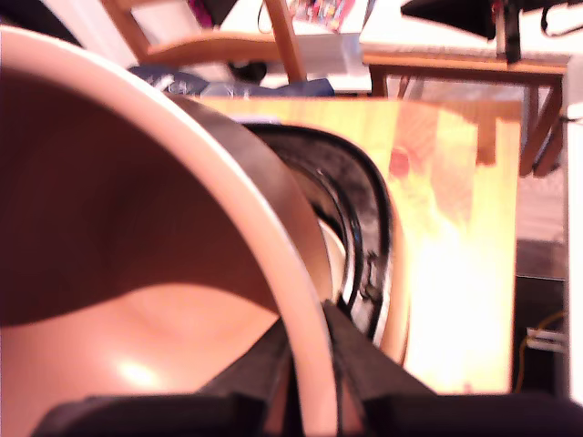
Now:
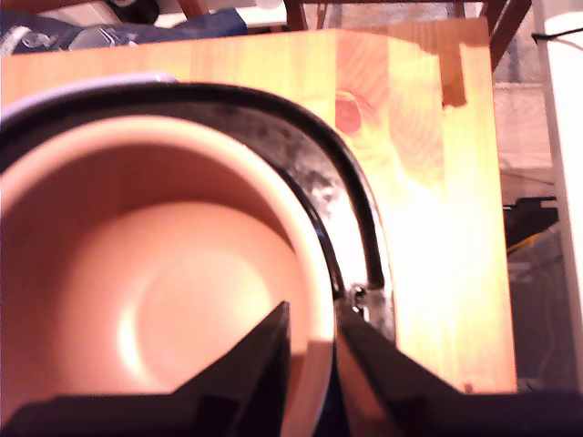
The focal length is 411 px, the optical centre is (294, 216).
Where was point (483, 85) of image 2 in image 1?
[511, 151]
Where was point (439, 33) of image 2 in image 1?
[481, 110]
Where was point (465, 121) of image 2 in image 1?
[493, 178]
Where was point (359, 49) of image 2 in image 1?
[415, 116]
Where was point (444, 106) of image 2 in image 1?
[476, 165]
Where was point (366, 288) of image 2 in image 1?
[375, 256]
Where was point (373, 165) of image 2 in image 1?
[414, 202]
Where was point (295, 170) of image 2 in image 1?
[342, 182]
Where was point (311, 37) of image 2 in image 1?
[380, 104]
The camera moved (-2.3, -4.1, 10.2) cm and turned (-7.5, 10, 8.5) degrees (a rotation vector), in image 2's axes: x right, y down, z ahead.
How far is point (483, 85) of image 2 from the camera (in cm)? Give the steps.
Match in image 1: (511, 151)
Lens distortion: small
Corrected for the turn = (511, 151) rotated by (7.5, -10, -8.5) degrees = (417, 76)
Disparity in x = 417 - 483 = -66 px
Pixels from centre = 417 - 294 = 123 px
Depth = (focal length × move right - pixels from centre × move ahead) / disparity = (411 × (-2.3) - 123 × 10.2) / (-66) = (-945.3 - 1254.6) / (-66) = -2199.9 / (-66) = 33.3 cm
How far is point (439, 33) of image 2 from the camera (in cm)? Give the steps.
Match in image 1: (481, 110)
Lens distortion: small
Corrected for the turn = (481, 110) rotated by (7.5, -10, -8.5) degrees = (386, 37)
Disparity in x = 386 - 439 = -53 px
Pixels from centre = 386 - 294 = 92 px
Depth = (focal length × move right - pixels from centre × move ahead) / disparity = (411 × (-2.3) - 92 × 10.2) / (-53) = (-945.3 - 938.4) / (-53) = -1883.7 / (-53) = 35.5 cm
